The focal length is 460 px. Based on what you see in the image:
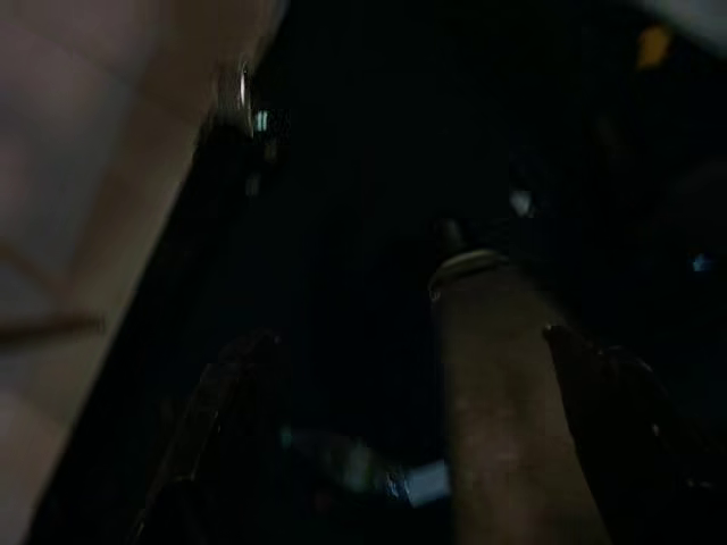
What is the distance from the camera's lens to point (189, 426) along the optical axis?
0.244 ft

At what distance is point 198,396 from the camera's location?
8.0 cm

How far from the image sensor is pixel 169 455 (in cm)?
7.1

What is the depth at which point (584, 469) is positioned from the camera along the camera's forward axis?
0.093 meters

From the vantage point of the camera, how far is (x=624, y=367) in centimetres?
8.4

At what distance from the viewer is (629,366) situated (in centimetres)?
8.4

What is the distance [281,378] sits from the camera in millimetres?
106

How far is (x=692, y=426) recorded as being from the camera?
71 millimetres

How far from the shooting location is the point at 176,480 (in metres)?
0.066
